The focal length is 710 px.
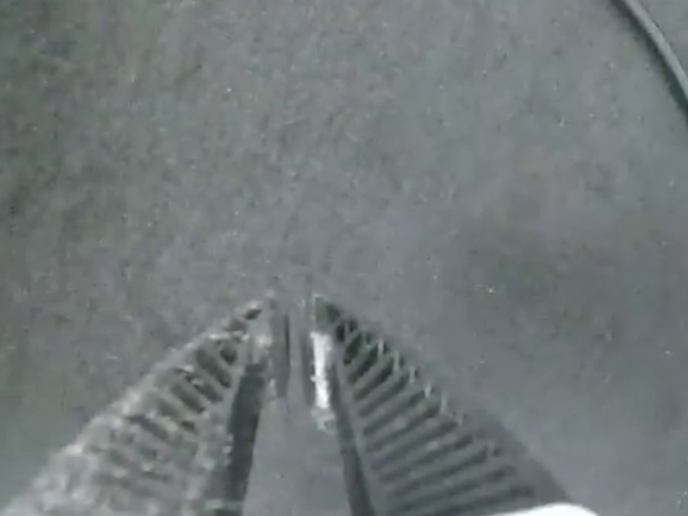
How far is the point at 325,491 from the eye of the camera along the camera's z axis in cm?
20.8

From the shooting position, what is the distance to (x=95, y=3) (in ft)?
0.581

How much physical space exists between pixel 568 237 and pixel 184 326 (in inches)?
4.30

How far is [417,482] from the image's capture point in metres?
0.089

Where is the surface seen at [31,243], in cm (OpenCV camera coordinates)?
(-8.3, -0.4, 18.9)

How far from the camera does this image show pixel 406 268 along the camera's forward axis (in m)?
0.197

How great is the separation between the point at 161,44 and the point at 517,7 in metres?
0.093

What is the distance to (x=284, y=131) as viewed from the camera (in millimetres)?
187

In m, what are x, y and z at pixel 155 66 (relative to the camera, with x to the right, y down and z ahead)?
(-0.049, -0.050, 0.181)

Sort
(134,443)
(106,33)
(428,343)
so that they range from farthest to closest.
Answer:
(428,343) → (106,33) → (134,443)

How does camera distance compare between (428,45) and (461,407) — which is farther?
(428,45)

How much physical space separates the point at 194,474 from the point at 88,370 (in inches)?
4.72

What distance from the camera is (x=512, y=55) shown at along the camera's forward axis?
0.613 ft

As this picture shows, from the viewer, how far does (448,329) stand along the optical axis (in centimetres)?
20.1

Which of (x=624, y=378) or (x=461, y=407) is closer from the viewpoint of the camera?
(x=461, y=407)

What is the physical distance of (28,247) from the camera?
0.620ft

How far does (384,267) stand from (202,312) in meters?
0.052

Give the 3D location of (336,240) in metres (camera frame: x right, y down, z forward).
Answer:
(-0.002, -0.005, 0.194)

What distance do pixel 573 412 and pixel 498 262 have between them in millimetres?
50

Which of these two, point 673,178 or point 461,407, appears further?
point 673,178

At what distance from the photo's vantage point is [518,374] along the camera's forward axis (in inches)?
8.07

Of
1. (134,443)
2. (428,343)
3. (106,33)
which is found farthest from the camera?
(428,343)

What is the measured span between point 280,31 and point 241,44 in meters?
0.011
